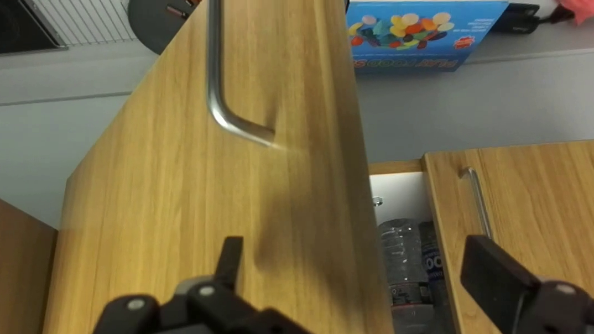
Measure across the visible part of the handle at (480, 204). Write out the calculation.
Physical size ≈ 7.1 cm
Edges: (465, 167), (490, 226)
Size in pixels = √((490 − 465)² + (226 − 167)²) = 64 px
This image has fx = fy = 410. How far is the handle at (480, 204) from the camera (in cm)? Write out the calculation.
Distance = focal length × physical size ÷ size in pixels = 410 × 7.1 ÷ 64 = 45.5 cm
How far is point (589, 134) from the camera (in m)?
0.87
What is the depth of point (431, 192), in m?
0.48
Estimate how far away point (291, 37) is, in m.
0.18
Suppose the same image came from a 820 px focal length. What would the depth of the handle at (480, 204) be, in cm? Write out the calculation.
Distance = focal length × physical size ÷ size in pixels = 820 × 7.1 ÷ 64 = 91.0 cm
